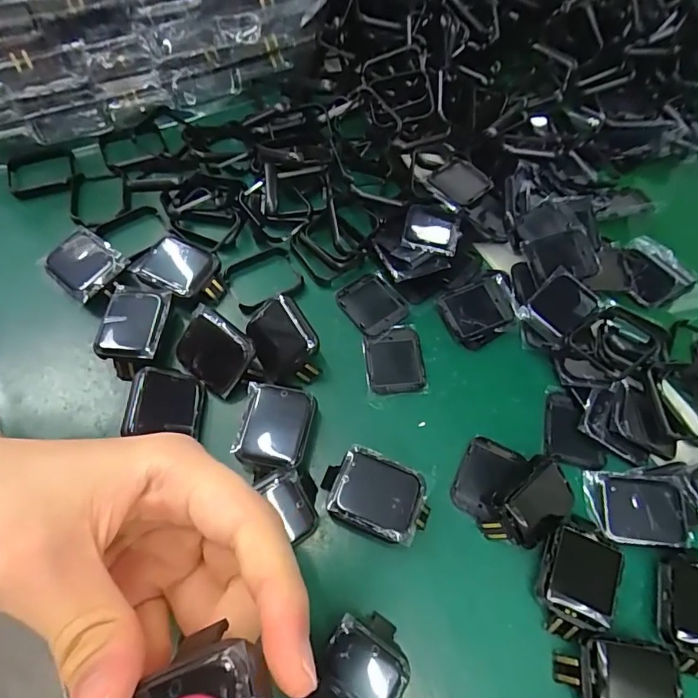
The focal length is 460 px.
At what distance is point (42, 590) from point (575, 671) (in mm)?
210

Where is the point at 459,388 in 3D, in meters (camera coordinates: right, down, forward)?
(0.063, 0.022, 0.266)

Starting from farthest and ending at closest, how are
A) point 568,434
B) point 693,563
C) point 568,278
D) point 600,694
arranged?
point 568,278, point 568,434, point 693,563, point 600,694

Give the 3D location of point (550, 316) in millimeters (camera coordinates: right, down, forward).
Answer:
(122, -19, 280)

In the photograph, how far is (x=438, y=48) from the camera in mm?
336

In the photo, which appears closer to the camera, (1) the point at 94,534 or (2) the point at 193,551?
(1) the point at 94,534

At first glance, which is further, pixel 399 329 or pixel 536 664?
pixel 399 329

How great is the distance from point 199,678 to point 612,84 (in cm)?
44.5

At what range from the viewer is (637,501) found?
23.2 cm

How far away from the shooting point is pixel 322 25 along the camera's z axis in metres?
0.343

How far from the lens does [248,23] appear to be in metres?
0.311

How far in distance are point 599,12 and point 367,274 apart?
0.995 ft

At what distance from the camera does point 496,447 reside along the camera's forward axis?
0.819ft

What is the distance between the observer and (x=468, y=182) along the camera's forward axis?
0.319 m

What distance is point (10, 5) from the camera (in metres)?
0.270

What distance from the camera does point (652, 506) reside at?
230mm

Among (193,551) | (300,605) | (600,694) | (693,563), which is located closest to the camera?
(300,605)

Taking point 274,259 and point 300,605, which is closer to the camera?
point 300,605

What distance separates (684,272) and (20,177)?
0.462m

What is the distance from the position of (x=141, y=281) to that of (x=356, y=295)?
5.09 inches

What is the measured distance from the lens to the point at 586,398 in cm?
25.5

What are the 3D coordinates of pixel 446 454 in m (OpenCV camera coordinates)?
(0.052, 0.056, 0.249)

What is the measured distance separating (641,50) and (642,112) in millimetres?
63
